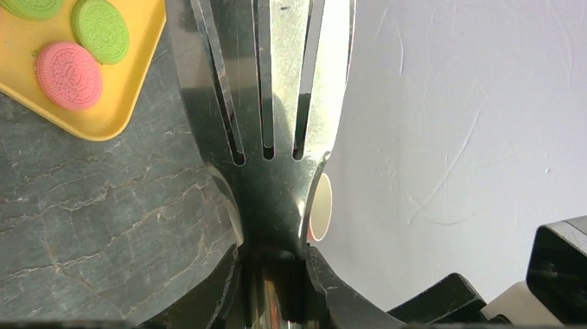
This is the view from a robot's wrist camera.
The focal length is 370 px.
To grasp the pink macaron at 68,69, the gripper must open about 4.3 cm.
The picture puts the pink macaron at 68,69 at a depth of 24.7 cm.
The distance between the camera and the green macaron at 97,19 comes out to 26.3 cm.
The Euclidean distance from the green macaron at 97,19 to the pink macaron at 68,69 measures 4.6 cm.
